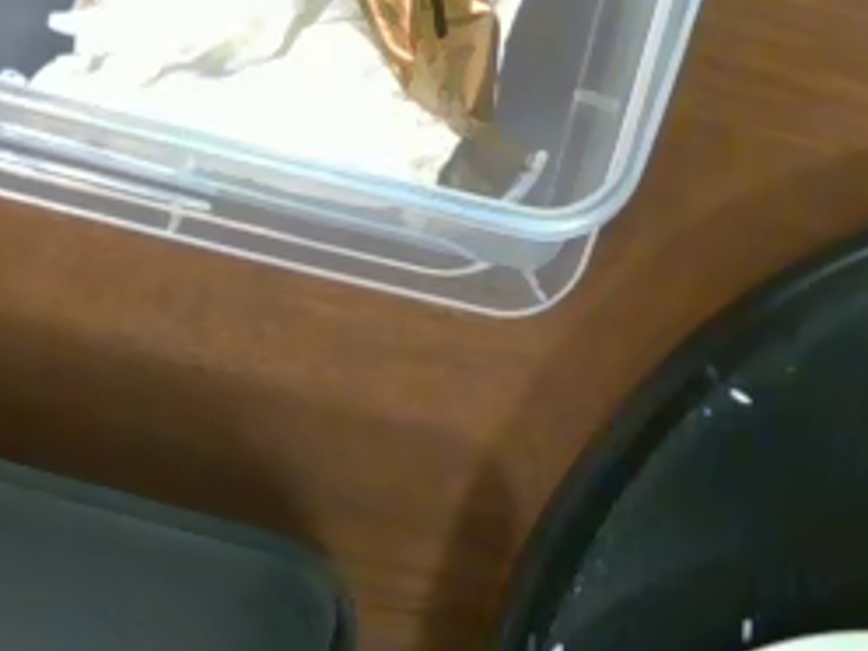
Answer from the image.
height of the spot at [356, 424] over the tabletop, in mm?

Its height is 0 millimeters.

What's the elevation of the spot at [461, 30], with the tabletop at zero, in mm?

Its height is 49 millimeters.

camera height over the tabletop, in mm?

The camera is at 321 millimeters.

